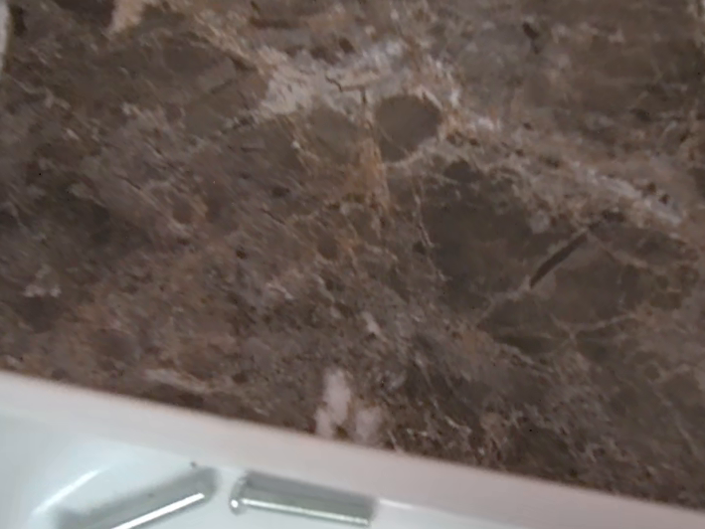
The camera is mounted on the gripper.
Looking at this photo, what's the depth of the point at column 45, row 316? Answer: 7.3 inches
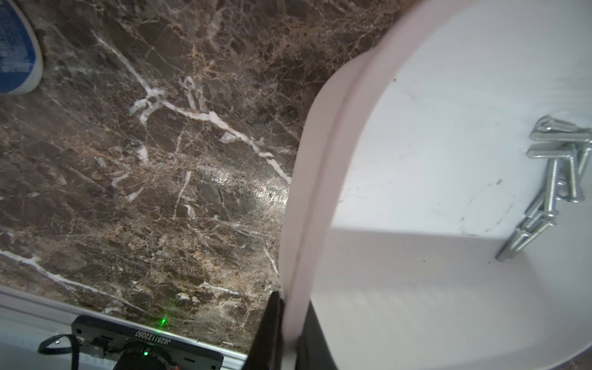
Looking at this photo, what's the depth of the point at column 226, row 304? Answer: 9.5 inches
